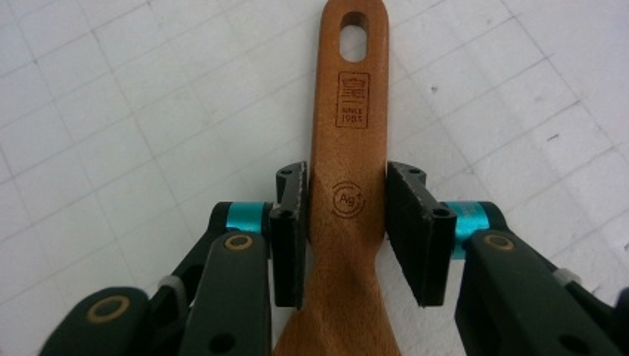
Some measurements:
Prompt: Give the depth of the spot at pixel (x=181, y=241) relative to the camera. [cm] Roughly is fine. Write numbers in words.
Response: eleven centimetres

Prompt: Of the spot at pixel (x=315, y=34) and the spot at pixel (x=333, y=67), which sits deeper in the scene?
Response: the spot at pixel (x=315, y=34)

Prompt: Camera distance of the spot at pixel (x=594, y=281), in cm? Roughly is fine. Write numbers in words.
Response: eleven centimetres

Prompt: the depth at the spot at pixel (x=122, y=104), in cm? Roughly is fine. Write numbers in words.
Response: twelve centimetres

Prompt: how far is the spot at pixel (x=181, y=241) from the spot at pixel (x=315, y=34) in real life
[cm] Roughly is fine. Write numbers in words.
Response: nine centimetres

